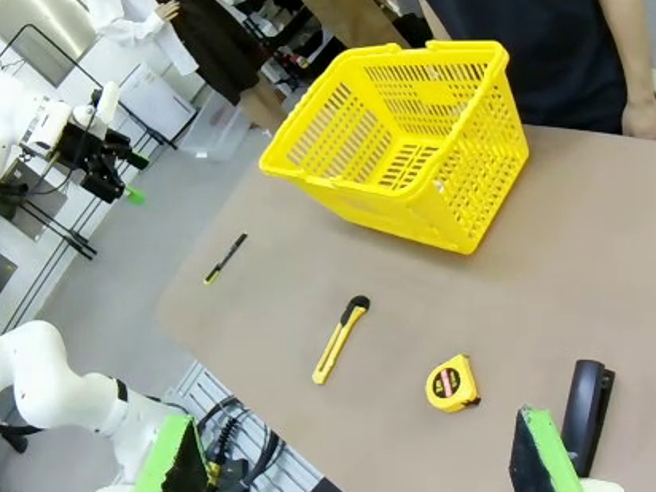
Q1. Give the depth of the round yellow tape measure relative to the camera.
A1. 26.3 in

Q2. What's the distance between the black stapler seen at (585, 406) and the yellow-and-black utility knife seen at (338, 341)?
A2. 15.7 in

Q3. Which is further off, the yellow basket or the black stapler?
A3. The yellow basket

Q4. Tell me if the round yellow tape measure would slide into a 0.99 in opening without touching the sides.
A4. No

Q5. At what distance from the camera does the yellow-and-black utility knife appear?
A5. 32.8 in

